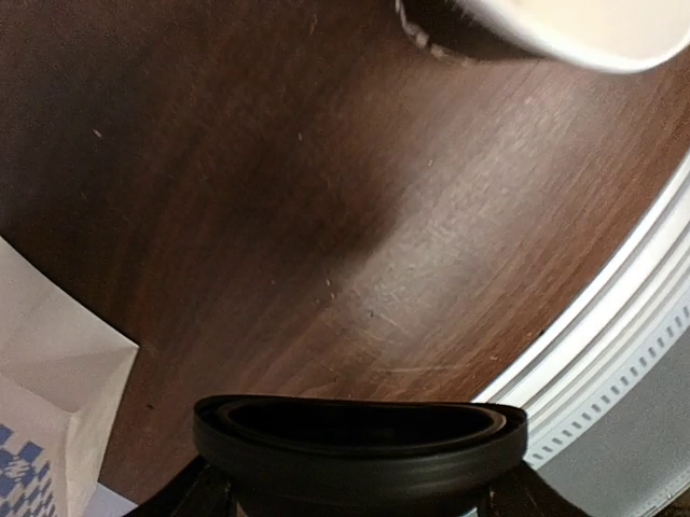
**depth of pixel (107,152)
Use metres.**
I'd say 0.162 metres.

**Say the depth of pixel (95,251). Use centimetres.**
18.5 centimetres, roughly.

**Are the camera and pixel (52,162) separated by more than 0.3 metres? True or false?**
False

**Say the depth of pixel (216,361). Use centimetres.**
21.6 centimetres.

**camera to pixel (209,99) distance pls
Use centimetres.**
I'd say 15.5 centimetres.

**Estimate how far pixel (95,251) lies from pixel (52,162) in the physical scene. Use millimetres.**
approx 64 millimetres

